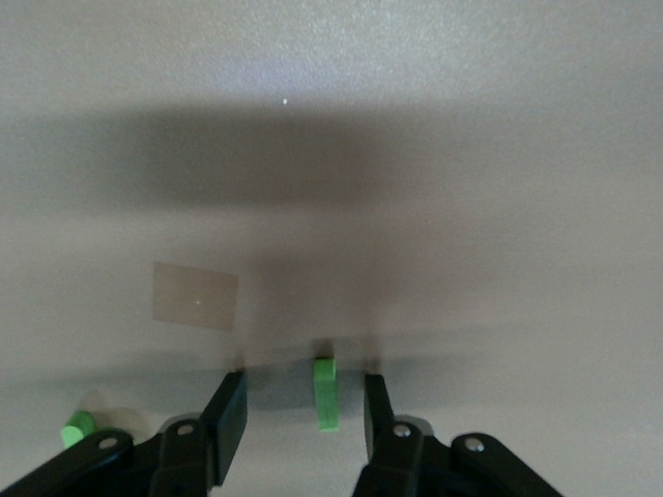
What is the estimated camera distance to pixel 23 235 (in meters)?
0.135

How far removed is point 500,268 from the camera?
142mm

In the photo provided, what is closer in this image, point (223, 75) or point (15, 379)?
point (223, 75)

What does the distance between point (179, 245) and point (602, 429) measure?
0.611ft

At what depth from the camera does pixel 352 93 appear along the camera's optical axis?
0.397ft

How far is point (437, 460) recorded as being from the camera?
0.109 meters

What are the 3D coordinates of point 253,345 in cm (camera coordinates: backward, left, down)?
(-15.2, 3.1, 3.6)

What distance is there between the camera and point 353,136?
0.125 m

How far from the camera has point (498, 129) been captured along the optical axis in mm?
125

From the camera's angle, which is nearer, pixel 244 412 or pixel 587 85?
pixel 587 85

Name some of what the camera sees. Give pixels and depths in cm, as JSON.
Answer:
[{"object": "green bar letter", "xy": [326, 392], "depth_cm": 15.1}]

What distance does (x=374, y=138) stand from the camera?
0.412 ft

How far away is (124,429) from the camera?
16.5cm

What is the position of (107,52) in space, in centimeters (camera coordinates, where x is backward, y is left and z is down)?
(-11.6, 6.6, -5.8)

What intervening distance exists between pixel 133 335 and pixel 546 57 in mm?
168

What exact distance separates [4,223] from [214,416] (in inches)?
3.79

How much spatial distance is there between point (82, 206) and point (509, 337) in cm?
15.9

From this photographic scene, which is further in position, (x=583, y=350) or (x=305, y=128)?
(x=583, y=350)
